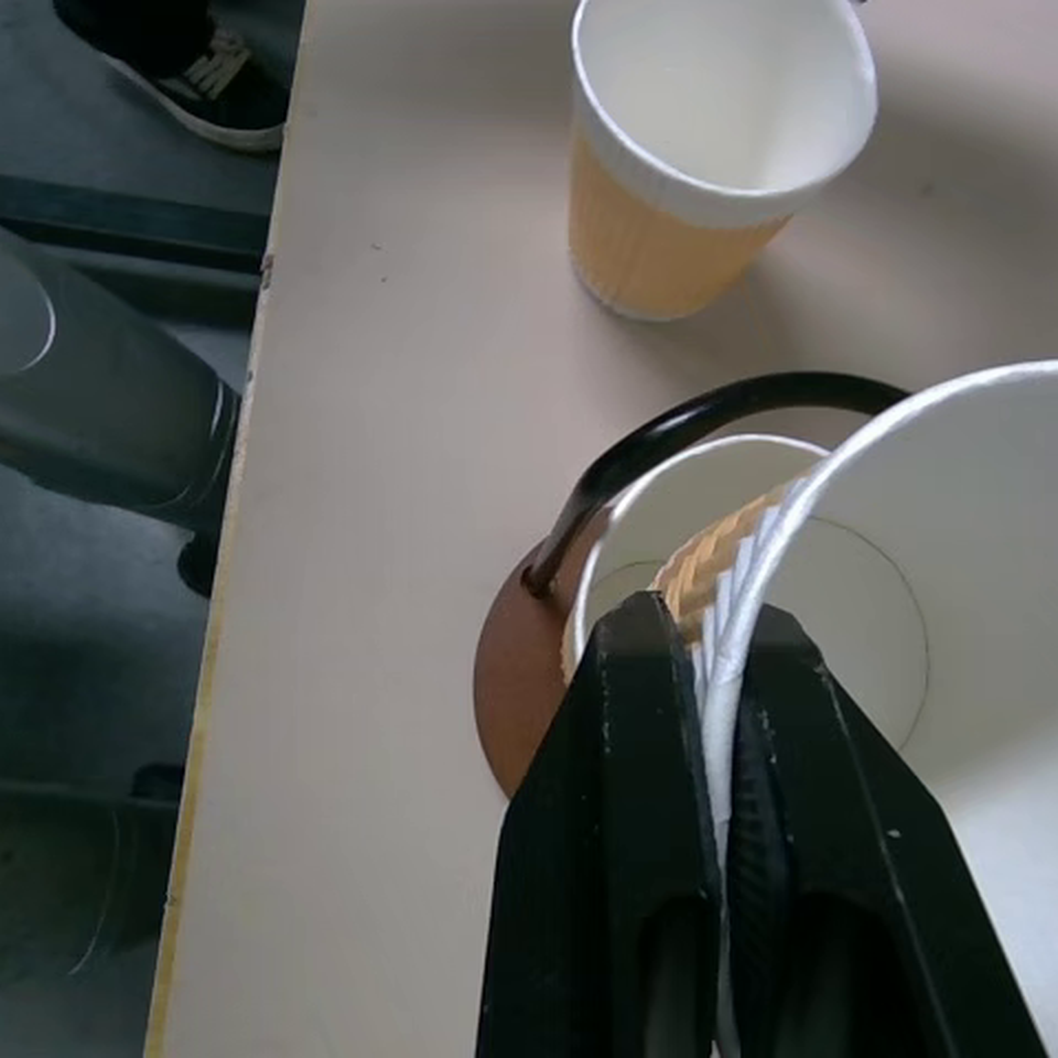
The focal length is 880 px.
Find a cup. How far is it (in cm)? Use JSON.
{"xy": [719, 109], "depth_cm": 25.0}
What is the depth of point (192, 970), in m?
0.223
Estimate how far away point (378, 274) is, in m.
0.268
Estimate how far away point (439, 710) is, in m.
0.246
